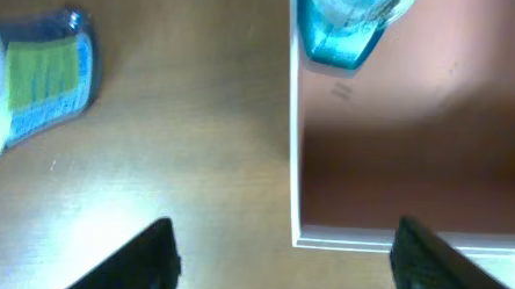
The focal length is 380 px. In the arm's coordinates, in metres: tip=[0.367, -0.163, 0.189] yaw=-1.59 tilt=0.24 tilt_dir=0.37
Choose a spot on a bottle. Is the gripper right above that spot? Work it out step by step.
Bottle: at (7, 73)
Going straight down, the gripper lands at: (311, 87)
Offset right in the image ≈ -0.165 m
Offset up in the image ≈ 0.021 m
Image right, in the arm's axes = (cos(yaw), sin(yaw)) = (cos(-1.59), sin(-1.59)) = (-0.019, -1.000)
Image up, in the arm's axes = (-sin(yaw), cos(yaw)) = (1.000, -0.019)
Move = offset right * image right + offset up * image up = -0.165 * (-0.019, -1.000) + 0.021 * (1.000, -0.019) = (0.024, 0.165) m
Target = tip + move = (0.367, -0.163) + (0.024, 0.165) = (0.391, 0.002) m
Distance to move = sqrt(0.024^2 + 0.165^2) = 0.167 m
Lined up (within 0.02 m)? 0.167 >= 0.02, so no
